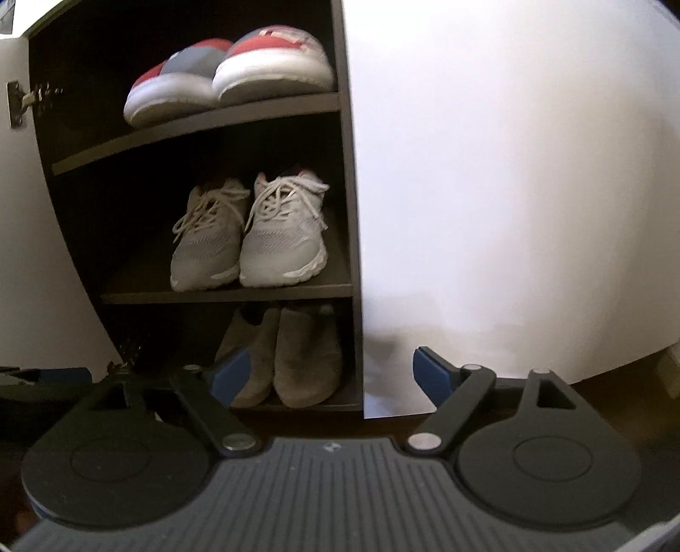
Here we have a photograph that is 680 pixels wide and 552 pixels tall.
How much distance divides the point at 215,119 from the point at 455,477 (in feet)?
0.995

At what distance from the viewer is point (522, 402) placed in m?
0.068

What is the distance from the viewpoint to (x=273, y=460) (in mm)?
53

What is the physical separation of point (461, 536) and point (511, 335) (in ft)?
1.230

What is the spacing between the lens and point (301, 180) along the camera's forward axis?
1.202 ft

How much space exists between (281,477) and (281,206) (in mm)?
335

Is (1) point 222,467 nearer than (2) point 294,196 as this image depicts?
Yes

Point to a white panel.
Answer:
(510, 191)

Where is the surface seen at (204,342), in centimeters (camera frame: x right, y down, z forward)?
(-25.2, 11.4, 55.3)

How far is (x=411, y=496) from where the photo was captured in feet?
0.145

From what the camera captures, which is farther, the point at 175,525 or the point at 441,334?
the point at 441,334

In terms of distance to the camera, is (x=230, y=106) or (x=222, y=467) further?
(x=230, y=106)

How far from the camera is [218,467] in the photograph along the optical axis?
0.163 ft

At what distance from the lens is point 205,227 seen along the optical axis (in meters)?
0.352

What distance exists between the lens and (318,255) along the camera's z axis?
35.9 cm

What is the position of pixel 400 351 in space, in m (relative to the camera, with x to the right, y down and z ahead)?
(0.073, 0.083, 0.365)

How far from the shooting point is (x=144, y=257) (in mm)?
417

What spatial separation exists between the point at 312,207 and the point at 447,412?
12.79 inches
